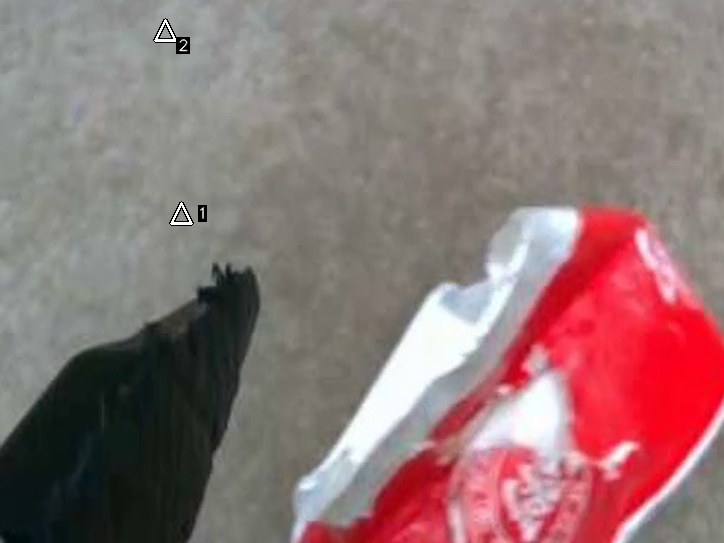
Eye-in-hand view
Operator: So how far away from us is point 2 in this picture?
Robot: The depth is 27.9 cm.
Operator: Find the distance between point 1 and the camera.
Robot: Roughly 25.7 cm.
